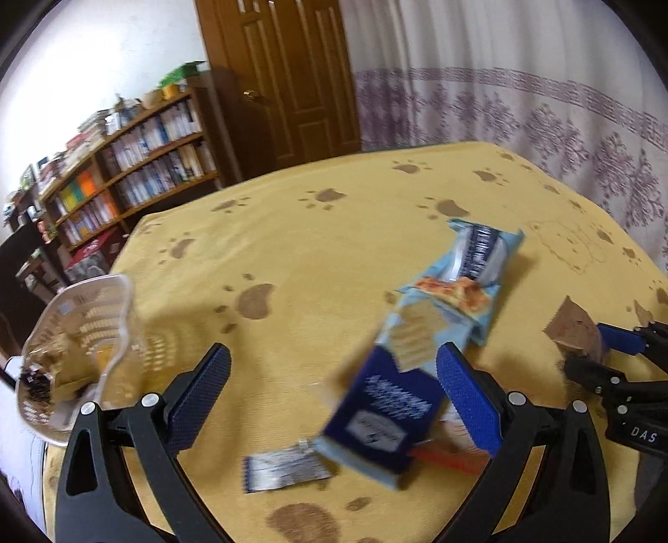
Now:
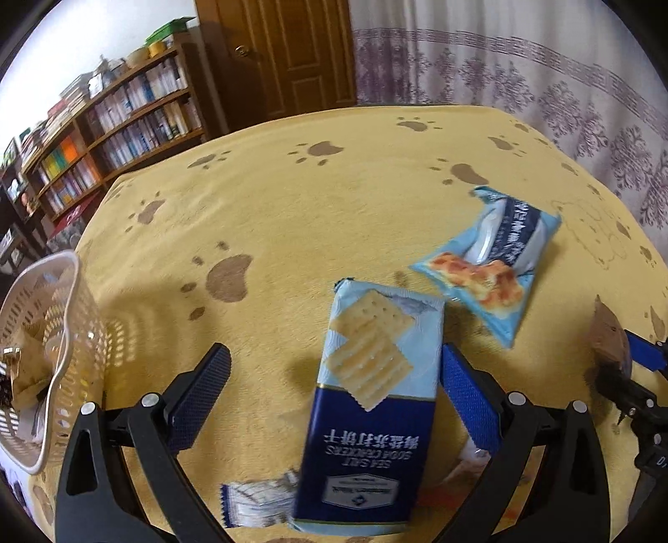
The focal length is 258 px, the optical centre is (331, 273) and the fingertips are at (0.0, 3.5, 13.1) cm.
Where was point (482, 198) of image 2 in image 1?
[454, 229]
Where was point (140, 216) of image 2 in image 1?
[173, 252]
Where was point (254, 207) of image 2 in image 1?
[273, 246]
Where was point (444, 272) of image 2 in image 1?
[424, 290]
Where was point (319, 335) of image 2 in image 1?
[330, 339]
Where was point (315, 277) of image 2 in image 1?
[325, 298]
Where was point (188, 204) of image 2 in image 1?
[216, 243]
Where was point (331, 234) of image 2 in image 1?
[336, 266]
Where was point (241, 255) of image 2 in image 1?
[264, 284]
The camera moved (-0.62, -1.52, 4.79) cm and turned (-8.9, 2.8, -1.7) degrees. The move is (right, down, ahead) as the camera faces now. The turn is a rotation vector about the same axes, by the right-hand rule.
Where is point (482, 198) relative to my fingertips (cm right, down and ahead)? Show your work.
Same point in image 1: (454, 229)
Lens distortion: too large to triangulate
Estimated depth ≈ 15.0 cm
Right of the camera ≈ 10.3 cm
Down from the camera ≈ -5.1 cm
From the fingertips = (right, down, depth) − fingertips = (10.3, -5.1, 15.0) − (0.0, 3.5, 13.1) = (10.3, -8.6, 1.9) cm
Between the fingers? no
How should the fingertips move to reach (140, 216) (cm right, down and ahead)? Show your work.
Same point in image 1: (173, 252)
Lens distortion: too large to triangulate
Estimated depth ≈ 23.5 cm
Right of the camera ≈ -22.4 cm
Down from the camera ≈ -6.6 cm
From the fingertips = (right, down, depth) − fingertips = (-22.4, -6.6, 23.5) − (0.0, 3.5, 13.1) = (-22.4, -10.1, 10.4) cm
Between the fingers? no
